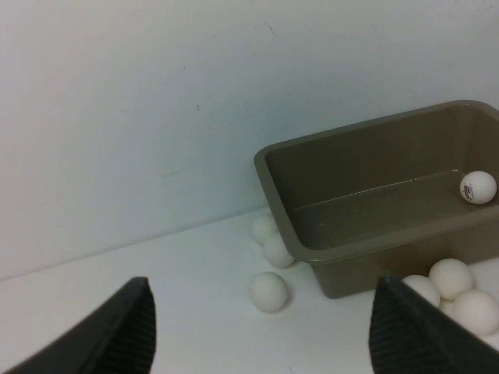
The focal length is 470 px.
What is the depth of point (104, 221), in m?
0.628
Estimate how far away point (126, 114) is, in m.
0.550
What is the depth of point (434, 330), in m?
0.089
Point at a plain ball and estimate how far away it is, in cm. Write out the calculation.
Position in the image: (268, 290)
Endpoints: (269, 272), (269, 312)
Size in the image = 312 − 272 = 40 px
Actual size ≈ 4.3 cm
Depth = focal length × actual size / size in the image = 470 × 4.3 / 40 = 50.5 cm
